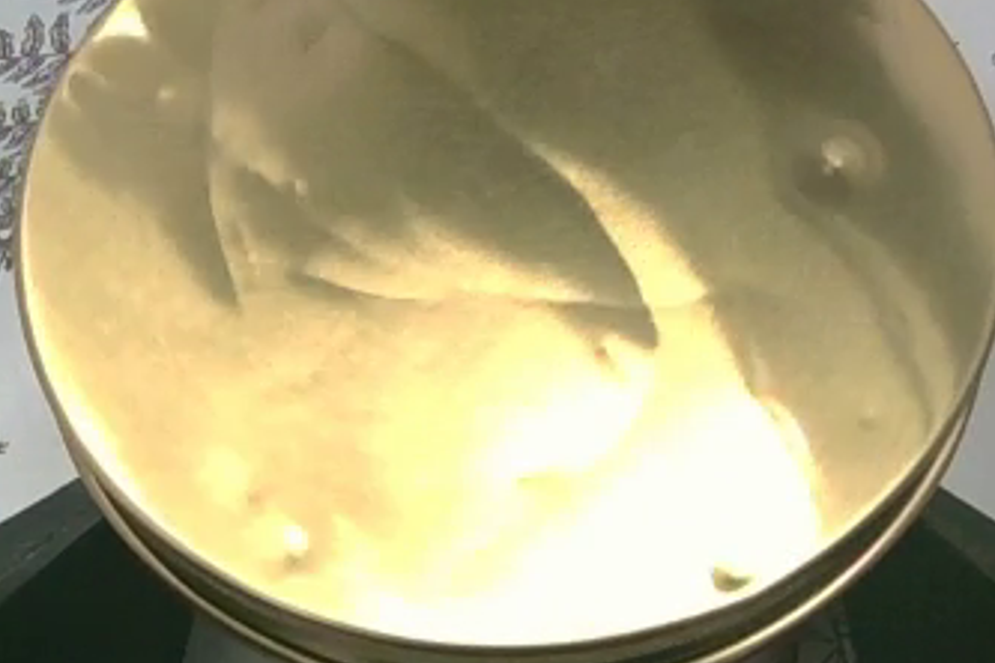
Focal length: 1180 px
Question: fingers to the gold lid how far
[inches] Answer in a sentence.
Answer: The distance separating the gold lid from the fingertips is 2.5 inches.

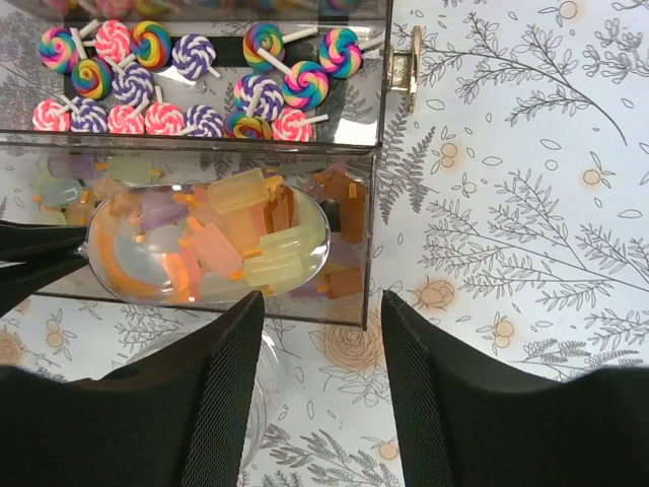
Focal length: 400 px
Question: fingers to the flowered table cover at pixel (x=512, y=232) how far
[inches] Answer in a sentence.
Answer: The distance separating the flowered table cover from the fingertips is 5.4 inches.

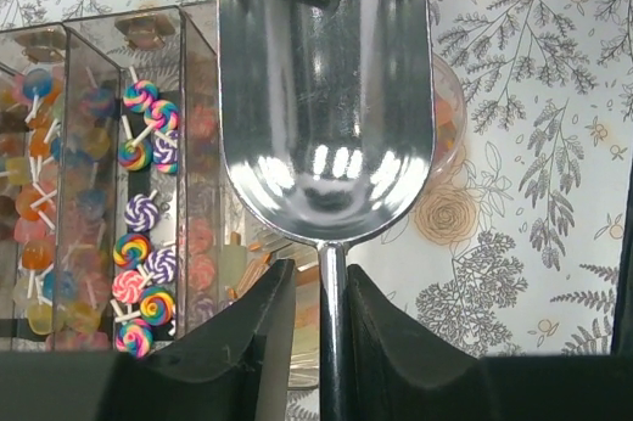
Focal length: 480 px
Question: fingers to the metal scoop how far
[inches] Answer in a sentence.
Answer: The distance separating the metal scoop from the fingertips is 2.1 inches.

